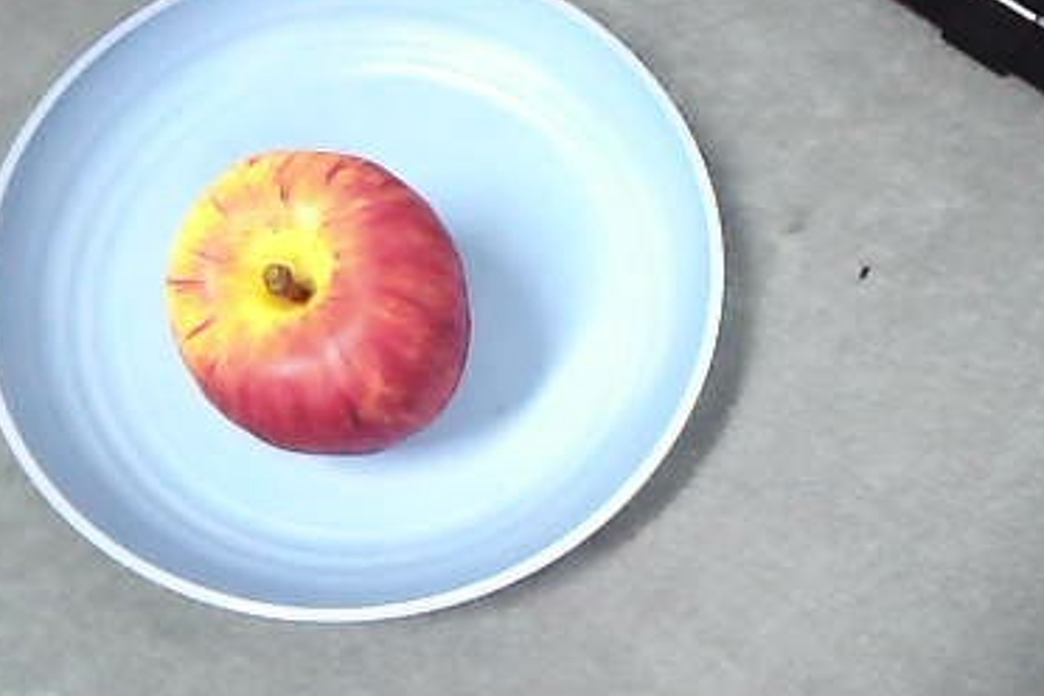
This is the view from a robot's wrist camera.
For the red apple, the width is 6.9 centimetres.
Comparing how far the blue plate and the red apple are from the camera, the nearer is the red apple.
